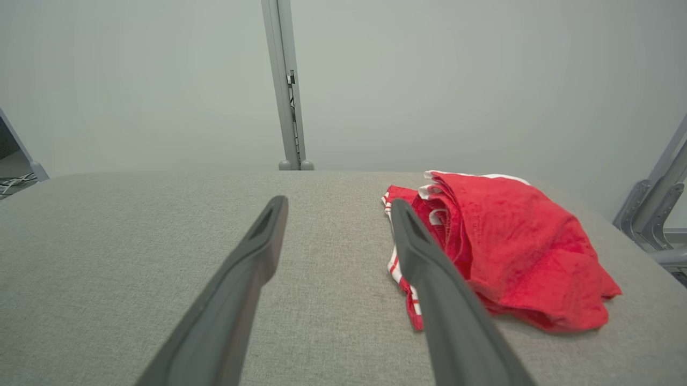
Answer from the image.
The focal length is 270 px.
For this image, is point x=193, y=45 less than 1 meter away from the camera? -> Yes.
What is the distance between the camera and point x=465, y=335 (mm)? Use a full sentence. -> The depth of point x=465, y=335 is 63 millimeters.
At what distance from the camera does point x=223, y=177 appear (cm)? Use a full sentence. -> Point x=223, y=177 appears at a camera distance of 47.8 centimeters.
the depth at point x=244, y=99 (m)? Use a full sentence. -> The camera sees point x=244, y=99 at a depth of 0.727 meters.
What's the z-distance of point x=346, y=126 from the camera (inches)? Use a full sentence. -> From the viewpoint of this photo, point x=346, y=126 is 29.1 inches away.
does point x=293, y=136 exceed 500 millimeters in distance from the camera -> Yes.
